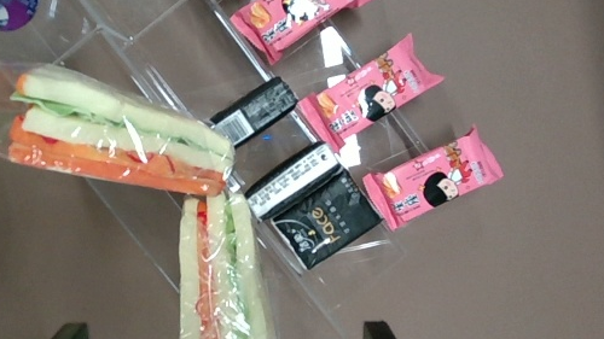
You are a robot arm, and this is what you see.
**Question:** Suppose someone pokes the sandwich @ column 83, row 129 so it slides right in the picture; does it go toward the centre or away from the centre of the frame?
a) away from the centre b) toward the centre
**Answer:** b

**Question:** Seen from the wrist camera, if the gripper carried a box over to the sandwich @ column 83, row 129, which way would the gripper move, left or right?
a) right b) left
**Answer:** b

